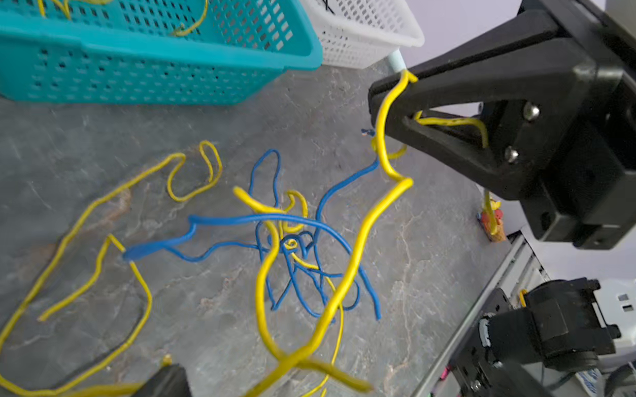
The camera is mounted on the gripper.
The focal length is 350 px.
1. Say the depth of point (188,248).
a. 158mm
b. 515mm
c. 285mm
c
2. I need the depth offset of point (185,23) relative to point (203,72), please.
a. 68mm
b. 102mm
b
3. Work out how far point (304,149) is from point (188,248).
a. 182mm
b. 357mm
a
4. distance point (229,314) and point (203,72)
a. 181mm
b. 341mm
a
